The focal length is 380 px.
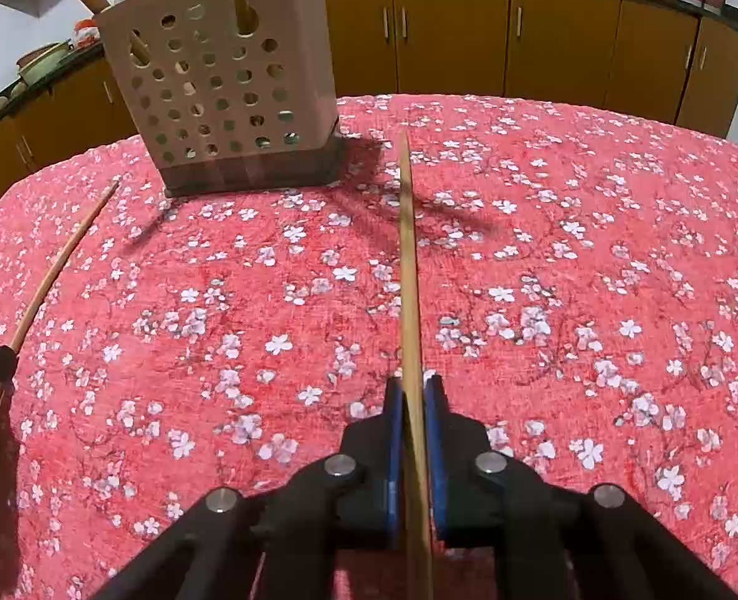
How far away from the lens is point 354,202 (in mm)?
209

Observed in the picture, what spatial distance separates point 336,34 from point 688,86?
4.622 ft

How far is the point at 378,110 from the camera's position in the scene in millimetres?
286

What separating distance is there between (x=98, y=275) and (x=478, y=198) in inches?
9.35

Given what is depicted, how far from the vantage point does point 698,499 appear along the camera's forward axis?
0.084m

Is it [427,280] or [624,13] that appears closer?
[427,280]

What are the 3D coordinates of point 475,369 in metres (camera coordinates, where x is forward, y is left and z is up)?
(0.135, -0.039, -0.026)

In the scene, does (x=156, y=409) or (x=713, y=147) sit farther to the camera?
(x=713, y=147)

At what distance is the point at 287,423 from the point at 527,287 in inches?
4.46

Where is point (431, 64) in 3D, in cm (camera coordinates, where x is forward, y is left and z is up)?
(112.2, -19.1, 80.6)

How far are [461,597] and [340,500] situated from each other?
6.0 cm

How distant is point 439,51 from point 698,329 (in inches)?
50.37

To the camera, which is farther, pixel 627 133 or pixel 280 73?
pixel 627 133

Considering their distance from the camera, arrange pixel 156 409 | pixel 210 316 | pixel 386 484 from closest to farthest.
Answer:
pixel 386 484 → pixel 156 409 → pixel 210 316

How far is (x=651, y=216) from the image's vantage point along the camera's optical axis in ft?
0.591

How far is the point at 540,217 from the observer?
0.610ft

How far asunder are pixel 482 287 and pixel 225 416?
11.8 centimetres

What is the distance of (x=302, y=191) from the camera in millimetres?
223

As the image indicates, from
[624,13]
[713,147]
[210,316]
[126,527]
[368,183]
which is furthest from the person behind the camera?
[624,13]

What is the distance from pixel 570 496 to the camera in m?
0.063

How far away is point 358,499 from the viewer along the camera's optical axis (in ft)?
0.225

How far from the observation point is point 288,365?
0.146 meters

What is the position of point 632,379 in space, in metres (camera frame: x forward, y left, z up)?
(0.121, -0.101, -0.032)
